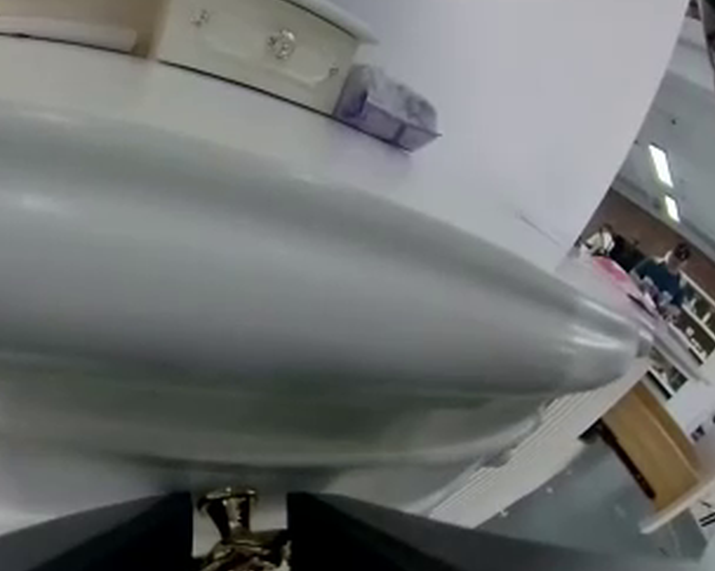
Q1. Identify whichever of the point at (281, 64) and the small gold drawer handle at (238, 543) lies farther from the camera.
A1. The point at (281, 64).

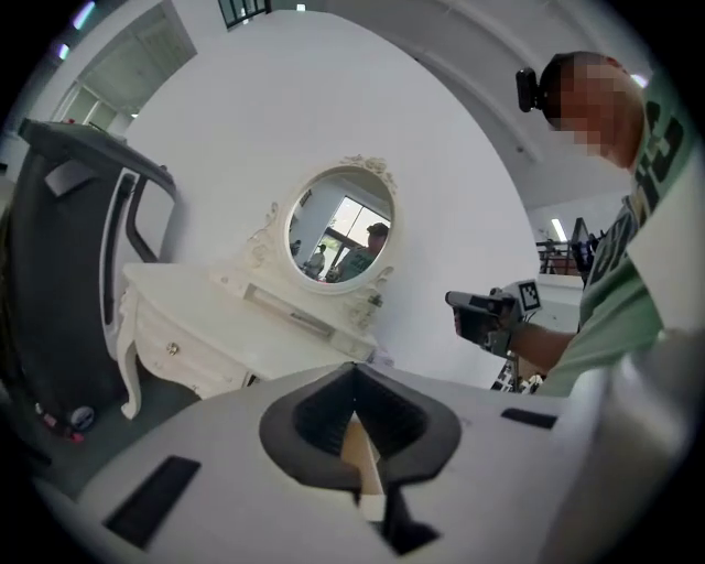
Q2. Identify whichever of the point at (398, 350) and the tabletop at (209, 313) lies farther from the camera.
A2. The point at (398, 350).

